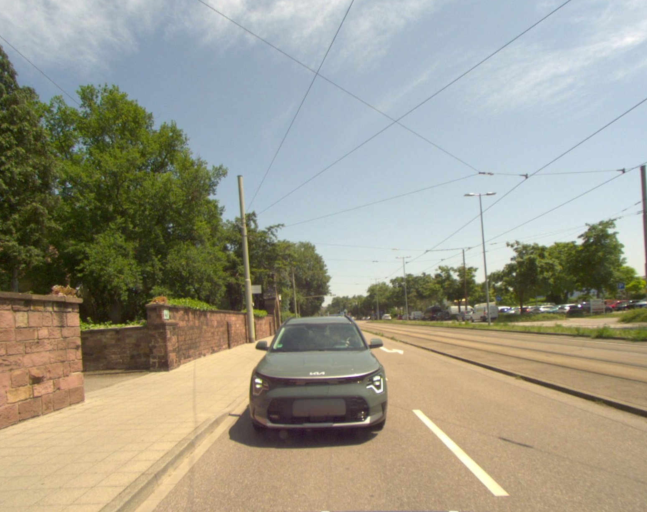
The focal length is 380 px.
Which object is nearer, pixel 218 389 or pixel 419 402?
pixel 419 402

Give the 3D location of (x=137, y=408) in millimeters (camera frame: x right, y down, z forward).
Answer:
(-3560, 2904, 6878)

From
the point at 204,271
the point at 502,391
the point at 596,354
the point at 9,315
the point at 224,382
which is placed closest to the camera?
the point at 9,315

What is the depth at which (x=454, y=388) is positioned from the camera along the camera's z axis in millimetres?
8092

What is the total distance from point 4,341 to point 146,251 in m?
22.7

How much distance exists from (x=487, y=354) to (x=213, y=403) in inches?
417

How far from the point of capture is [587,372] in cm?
891

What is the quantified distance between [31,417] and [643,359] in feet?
47.2

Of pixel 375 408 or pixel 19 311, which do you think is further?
pixel 19 311

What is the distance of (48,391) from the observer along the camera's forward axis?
19.9 feet

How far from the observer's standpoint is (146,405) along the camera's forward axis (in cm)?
713

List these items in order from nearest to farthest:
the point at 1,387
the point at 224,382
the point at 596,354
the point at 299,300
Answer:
the point at 1,387 < the point at 224,382 < the point at 596,354 < the point at 299,300

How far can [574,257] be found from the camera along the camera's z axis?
40319mm

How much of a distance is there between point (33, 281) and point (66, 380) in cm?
2513

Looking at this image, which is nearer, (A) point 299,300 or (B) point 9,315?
(B) point 9,315

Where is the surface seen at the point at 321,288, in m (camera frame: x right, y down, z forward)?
(-0.40, 6.87, 76.58)

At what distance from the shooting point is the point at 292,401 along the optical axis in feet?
13.7

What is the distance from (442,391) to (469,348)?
9.14 metres

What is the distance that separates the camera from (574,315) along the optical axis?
128 ft

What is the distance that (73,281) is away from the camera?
34.3 meters

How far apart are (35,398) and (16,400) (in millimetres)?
354

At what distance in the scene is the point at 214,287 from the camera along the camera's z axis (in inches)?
1393

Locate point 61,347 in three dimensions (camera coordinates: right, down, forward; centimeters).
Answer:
(-465, 163, 656)
